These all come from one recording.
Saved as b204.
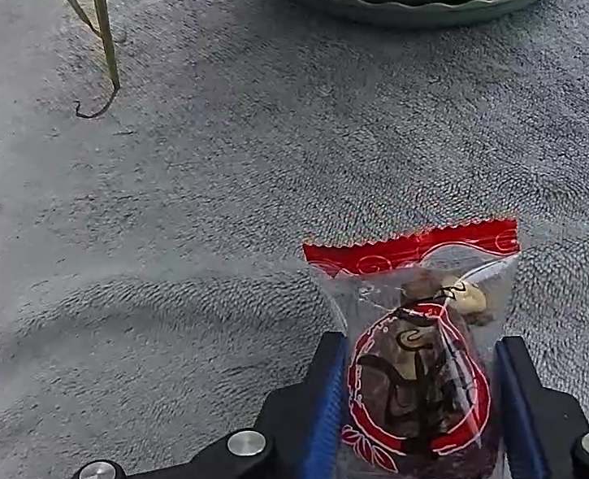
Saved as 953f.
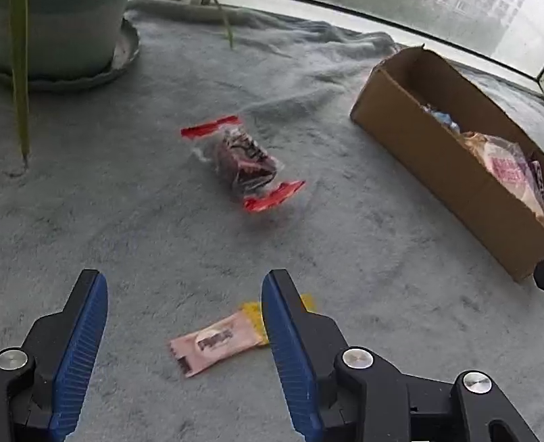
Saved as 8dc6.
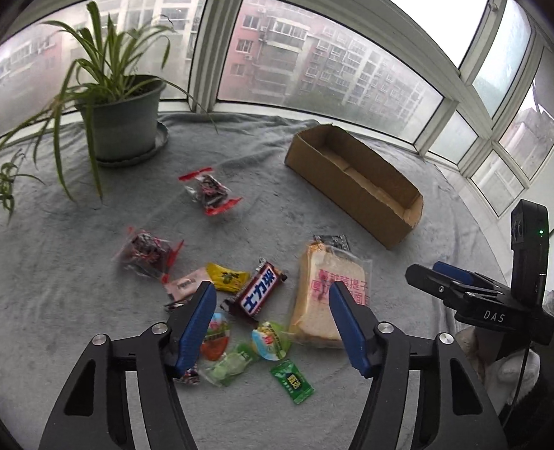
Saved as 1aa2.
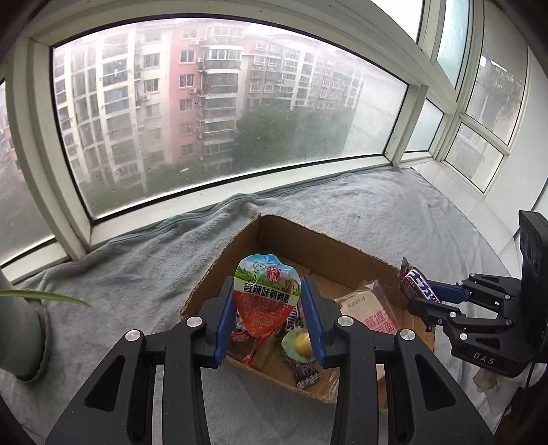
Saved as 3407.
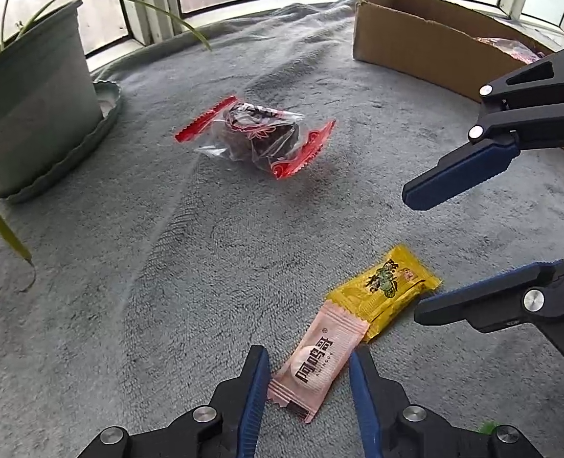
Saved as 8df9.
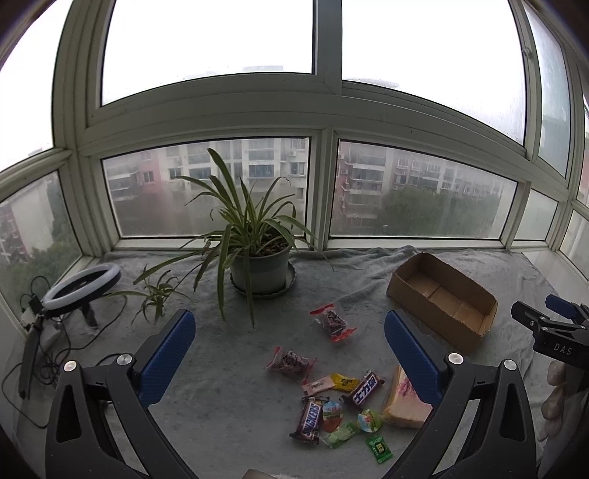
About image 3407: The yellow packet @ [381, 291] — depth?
~12.5 cm

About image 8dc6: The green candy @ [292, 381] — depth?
~17.2 cm

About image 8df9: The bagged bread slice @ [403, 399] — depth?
~23.9 cm

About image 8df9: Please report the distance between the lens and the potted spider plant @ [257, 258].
~39.9 cm

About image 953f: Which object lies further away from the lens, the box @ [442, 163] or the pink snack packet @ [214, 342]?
the box

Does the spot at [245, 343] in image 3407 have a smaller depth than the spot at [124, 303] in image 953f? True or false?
true

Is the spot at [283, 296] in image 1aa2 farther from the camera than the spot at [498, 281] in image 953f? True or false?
false

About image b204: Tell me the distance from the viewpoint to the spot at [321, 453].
~8.5 cm

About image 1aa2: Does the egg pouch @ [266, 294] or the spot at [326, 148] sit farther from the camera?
the spot at [326, 148]

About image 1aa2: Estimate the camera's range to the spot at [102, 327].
~17.2 cm

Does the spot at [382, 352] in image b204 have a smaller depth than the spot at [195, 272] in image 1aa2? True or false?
true

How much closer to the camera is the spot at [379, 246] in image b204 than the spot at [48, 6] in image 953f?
8.7 cm

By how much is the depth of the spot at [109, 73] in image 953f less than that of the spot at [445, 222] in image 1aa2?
15.1 cm

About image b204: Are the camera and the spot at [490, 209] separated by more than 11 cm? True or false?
true

